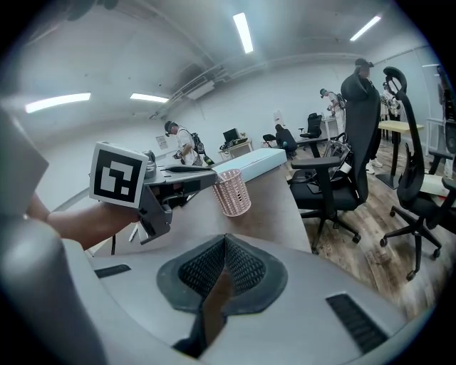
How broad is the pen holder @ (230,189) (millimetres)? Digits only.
73
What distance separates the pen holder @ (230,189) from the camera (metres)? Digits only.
0.237
